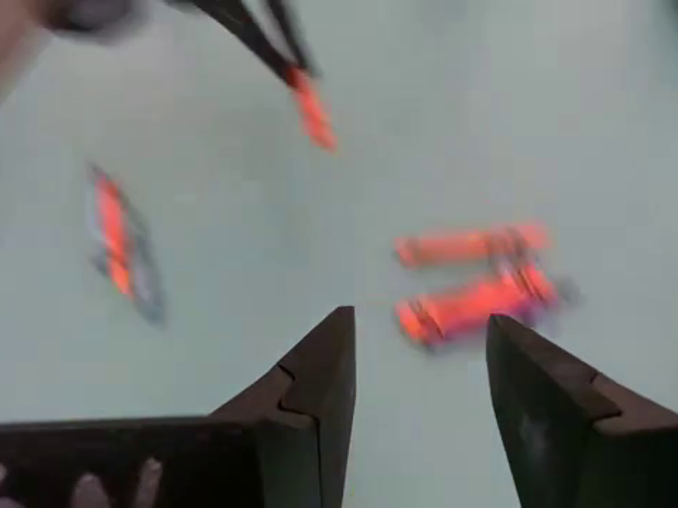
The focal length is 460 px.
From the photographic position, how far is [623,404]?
0.064 m

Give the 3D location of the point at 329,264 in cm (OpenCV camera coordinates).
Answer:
(-0.5, 0.6, 28.3)

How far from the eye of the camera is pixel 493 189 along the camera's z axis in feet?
1.000

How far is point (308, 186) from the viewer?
0.315m

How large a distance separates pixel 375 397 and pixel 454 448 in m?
0.047

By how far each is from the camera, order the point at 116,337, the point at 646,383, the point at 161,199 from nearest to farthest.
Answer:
the point at 646,383
the point at 116,337
the point at 161,199

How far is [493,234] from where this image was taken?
0.285m

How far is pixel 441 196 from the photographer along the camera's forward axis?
11.96 inches

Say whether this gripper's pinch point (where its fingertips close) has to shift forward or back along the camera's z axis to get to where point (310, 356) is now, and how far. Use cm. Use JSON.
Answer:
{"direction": "back", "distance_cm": 2.8}

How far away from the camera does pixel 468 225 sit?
291 millimetres

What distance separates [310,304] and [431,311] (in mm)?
70

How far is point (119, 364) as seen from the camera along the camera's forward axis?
10.20 inches

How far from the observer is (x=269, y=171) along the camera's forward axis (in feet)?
1.068

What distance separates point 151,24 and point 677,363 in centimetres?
48.3

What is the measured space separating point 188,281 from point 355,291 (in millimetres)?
100

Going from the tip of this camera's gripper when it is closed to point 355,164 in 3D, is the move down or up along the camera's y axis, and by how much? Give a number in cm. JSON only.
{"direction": "up", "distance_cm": 8.2}

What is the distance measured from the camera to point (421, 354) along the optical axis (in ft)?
0.815

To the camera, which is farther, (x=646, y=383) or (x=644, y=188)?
(x=644, y=188)

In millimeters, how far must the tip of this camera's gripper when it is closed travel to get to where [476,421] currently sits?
146

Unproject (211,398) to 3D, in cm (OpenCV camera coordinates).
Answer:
(-6.6, 7.5, 24.5)

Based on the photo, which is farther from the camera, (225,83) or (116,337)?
(225,83)

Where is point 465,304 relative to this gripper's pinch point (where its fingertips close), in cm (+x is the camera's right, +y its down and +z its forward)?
(5.0, 0.9, 14.4)

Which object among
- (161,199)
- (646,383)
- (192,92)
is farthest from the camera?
(192,92)

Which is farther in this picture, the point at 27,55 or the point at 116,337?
the point at 27,55

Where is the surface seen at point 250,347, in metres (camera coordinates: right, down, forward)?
(-0.048, 0.052, 0.258)

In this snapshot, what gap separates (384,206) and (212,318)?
127 mm
